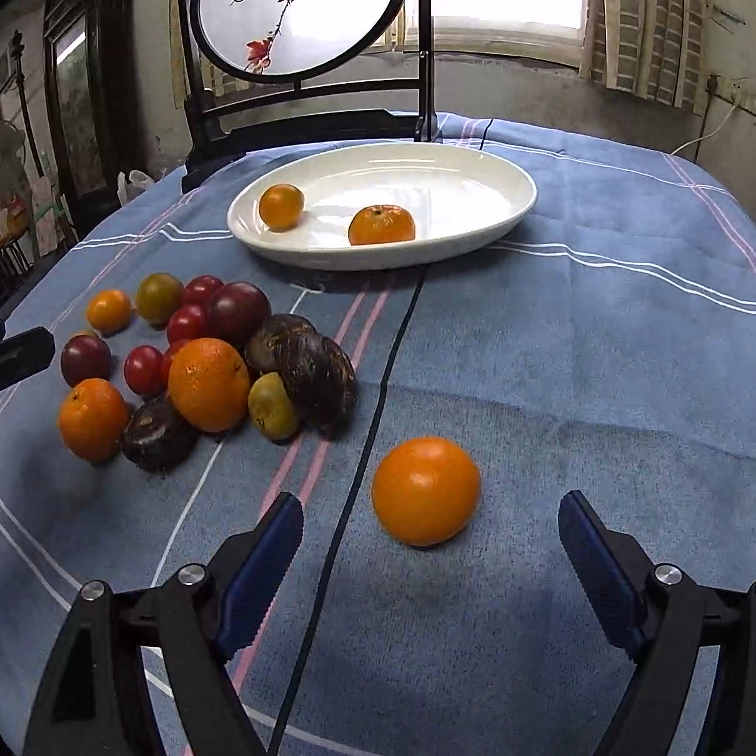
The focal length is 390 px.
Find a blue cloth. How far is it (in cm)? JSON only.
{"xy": [629, 350], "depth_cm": 19.7}
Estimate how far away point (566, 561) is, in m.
0.13
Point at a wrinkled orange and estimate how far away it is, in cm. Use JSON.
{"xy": [424, 488], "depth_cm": 12.0}
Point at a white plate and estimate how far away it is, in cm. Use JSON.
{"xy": [462, 198], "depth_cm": 31.2}
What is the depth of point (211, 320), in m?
0.18
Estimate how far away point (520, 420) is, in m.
0.17
